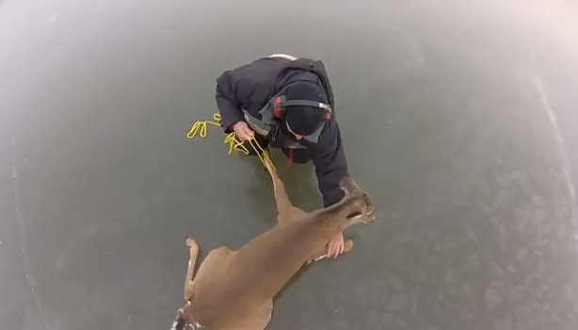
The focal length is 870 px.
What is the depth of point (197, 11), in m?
5.454
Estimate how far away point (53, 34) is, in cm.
532.1
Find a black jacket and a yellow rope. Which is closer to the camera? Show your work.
Black jacket: pixel (263, 90), depth ≈ 422.1 cm
Yellow rope: pixel (232, 140), depth ≈ 487.2 cm
Comparison: 422.1 < 487.2
Closer to the camera: black jacket
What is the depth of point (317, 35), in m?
5.345
